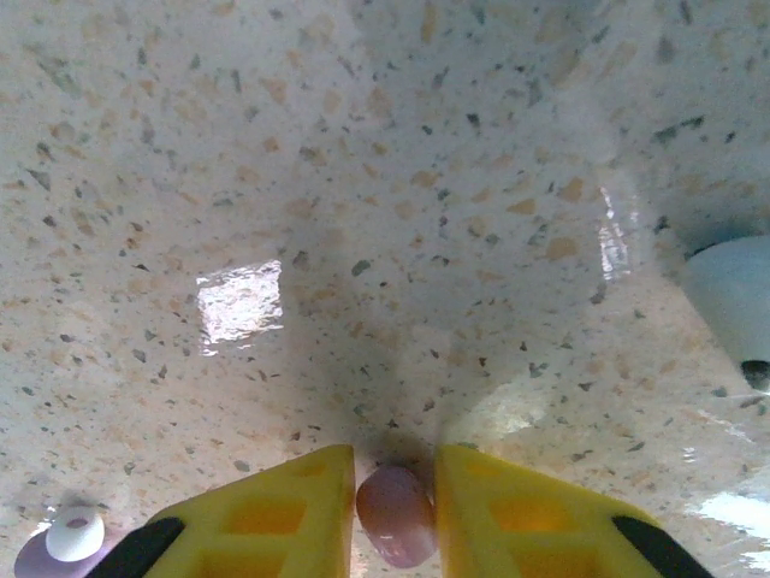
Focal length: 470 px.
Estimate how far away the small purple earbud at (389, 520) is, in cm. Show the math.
True size ≈ 1.4 cm
Edge pixels: (366, 534), (430, 497)
Size in the image = √((430 - 366)² + (534 - 497)²) = 74 px
Distance from the camera = focal length · true size / size in the image = 470 · 1.4 / 74 = 8.9 cm
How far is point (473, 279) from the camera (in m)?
0.07
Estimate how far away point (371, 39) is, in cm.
5.5
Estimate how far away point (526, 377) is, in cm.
8.0
